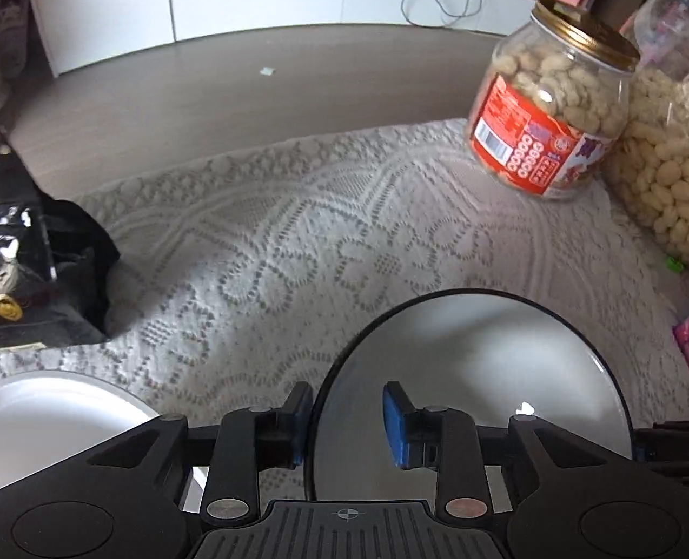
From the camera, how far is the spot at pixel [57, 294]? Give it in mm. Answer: ~157 millimetres
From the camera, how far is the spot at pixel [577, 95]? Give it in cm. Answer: ~23.4 centimetres
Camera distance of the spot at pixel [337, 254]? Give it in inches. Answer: ~10.0 inches
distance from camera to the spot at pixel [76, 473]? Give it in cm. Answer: ~5.9 centimetres
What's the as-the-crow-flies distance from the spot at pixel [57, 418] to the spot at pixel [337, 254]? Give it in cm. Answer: ~18.4 centimetres
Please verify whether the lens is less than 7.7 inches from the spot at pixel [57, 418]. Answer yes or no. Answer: yes
